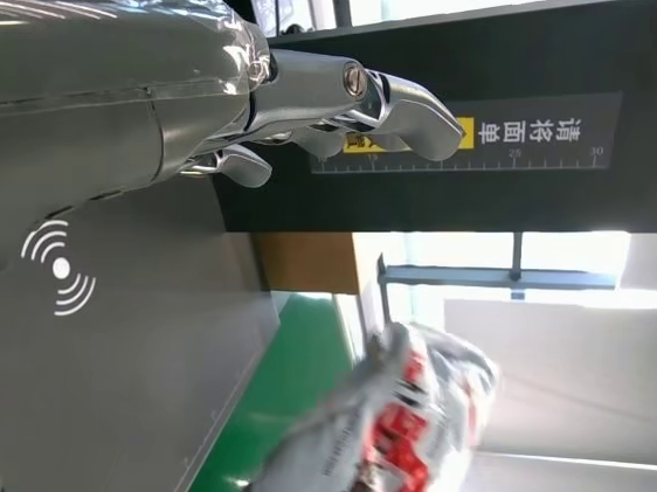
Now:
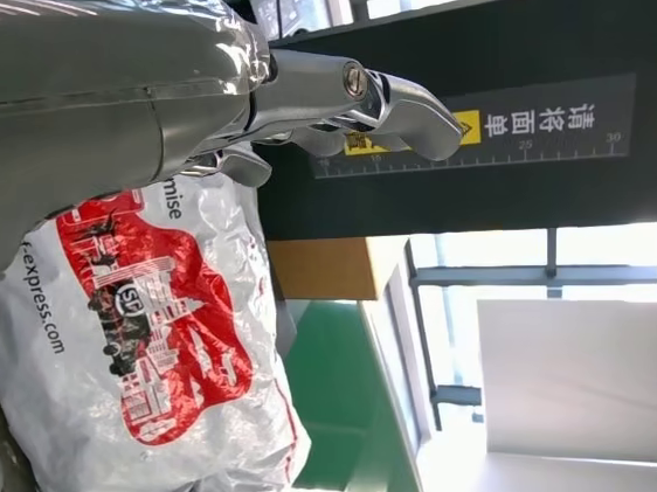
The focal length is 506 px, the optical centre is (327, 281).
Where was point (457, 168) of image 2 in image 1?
[451, 171]
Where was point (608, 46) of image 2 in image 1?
[597, 66]
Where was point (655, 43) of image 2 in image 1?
[639, 67]
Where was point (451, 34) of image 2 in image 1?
[453, 44]
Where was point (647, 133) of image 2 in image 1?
[627, 149]
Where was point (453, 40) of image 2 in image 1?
[454, 49]
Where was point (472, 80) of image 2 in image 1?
[470, 88]
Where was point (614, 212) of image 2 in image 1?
[592, 220]
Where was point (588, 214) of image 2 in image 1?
[569, 221]
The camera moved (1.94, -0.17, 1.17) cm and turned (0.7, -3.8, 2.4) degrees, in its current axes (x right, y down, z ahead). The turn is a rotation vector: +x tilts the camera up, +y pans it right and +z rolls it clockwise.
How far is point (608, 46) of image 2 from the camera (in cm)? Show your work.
In image 1: (597, 66)
Lens distortion: small
Without the rotation = (597, 66) rotated by (-0.7, 3.8, -2.4) degrees = (631, 53)
Shift in x = 631 - 608 = 23 px
Pixels from centre = 631 - 327 = 304 px
Depth = (focal length * move right - pixels from centre * move ahead) / shift = (506 * 1.94 - 304 * 1.17) / 23 = (981.64 - 355.68) / 23 = 625.96 / 23 = 27.2 cm
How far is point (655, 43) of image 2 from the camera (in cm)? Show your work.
In image 1: (639, 67)
Lens distortion: small
Without the rotation = (639, 67) rotated by (-0.7, 3.8, -2.4) degrees = (676, 51)
Shift in x = 676 - 655 = 21 px
Pixels from centre = 676 - 327 = 349 px
Depth = (focal length * move right - pixels from centre * move ahead) / shift = (506 * 1.94 - 349 * 1.17) / 21 = (981.64 - 408.33) / 21 = 573.31 / 21 = 27.3 cm
